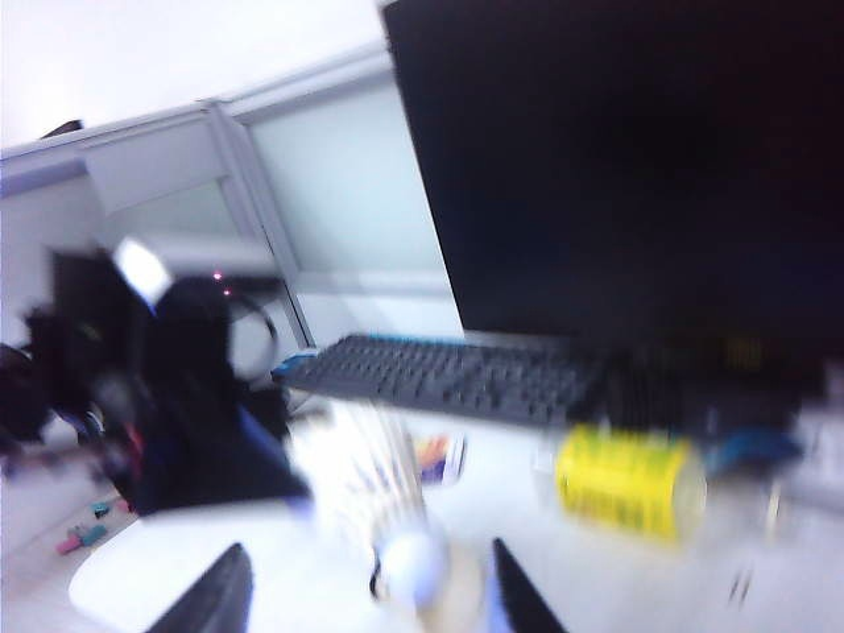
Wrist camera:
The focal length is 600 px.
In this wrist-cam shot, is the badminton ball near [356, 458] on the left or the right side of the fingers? left
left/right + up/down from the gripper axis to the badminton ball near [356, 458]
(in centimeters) left: 2.4 cm, down: 10.1 cm
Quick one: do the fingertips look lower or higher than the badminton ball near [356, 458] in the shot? lower
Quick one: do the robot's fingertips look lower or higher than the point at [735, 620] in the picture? higher
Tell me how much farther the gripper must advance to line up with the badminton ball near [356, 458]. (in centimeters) ~12.1 cm
